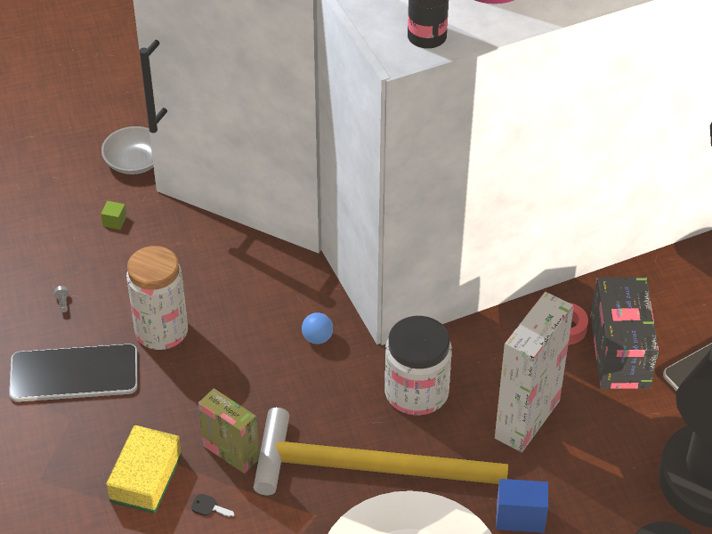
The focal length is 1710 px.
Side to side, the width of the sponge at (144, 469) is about 0.06 meters.
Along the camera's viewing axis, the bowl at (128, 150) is 2.40 meters out.
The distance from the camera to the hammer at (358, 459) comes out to 2.02 meters.
